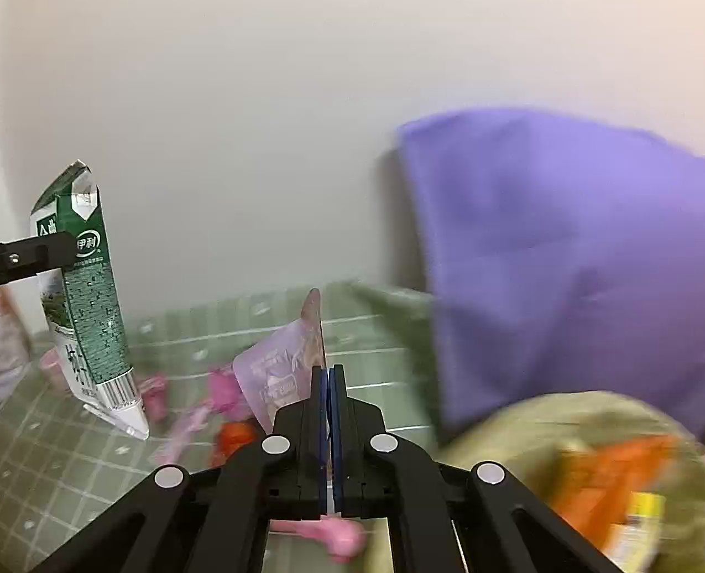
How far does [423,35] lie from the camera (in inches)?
11.08

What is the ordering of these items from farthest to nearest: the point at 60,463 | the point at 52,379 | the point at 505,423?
the point at 52,379 → the point at 60,463 → the point at 505,423

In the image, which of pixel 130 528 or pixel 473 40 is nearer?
pixel 130 528

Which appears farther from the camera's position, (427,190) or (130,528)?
(427,190)

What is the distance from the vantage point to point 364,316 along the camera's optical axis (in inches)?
15.56

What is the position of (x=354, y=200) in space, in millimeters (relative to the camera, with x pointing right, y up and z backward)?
(3, 95, -370)

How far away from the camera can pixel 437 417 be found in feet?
1.081

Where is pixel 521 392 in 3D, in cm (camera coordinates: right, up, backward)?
(16.6, -10.1, -29.3)

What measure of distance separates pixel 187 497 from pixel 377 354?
1.091ft

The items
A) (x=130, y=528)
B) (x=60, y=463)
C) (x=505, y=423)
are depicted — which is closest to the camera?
(x=130, y=528)

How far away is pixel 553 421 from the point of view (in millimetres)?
198

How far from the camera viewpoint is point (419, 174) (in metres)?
0.312

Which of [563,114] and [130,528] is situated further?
[563,114]

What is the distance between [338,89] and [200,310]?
31.9 cm

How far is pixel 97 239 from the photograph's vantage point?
143mm

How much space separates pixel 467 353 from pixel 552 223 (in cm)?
14.5

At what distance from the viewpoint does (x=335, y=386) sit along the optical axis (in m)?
0.107

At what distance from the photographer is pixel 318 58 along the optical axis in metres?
0.294

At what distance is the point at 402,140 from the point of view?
30.4cm

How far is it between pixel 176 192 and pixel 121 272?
0.514 feet

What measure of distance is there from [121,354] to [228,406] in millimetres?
238

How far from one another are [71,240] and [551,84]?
0.468m

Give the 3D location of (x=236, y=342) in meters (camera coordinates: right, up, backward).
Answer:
(-0.140, -0.067, -0.393)
